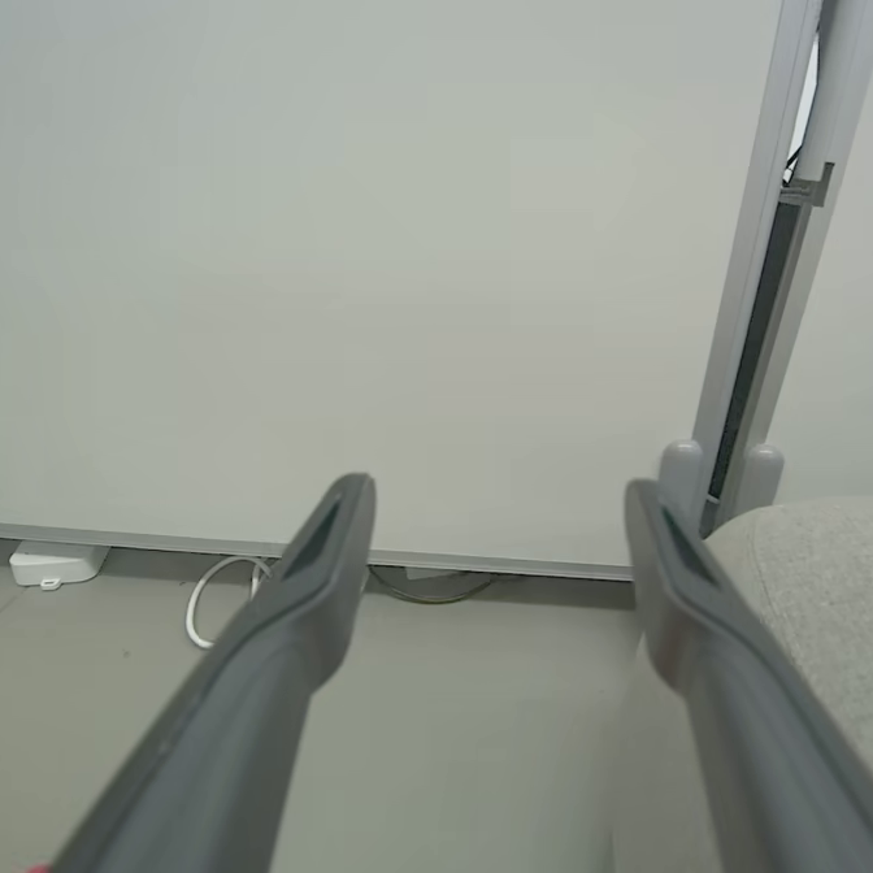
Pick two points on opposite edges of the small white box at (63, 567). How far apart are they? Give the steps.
Real span ≈ 9.8 cm
Edges: (10, 564), (98, 569)
Span in pixels = √((98 - 10)² + (569 - 564)²) = 88 px
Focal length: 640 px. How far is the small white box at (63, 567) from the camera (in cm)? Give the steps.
Distance = focal length · real span / span in pixels = 640 · 9.8 / 88 = 71.3 cm
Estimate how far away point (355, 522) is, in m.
0.093
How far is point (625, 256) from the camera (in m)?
0.549
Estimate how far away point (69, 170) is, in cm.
53.2
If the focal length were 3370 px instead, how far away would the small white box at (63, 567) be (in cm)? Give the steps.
Distance = focal length · real span / span in pixels = 3370 · 9.8 / 88 = 375.3 cm
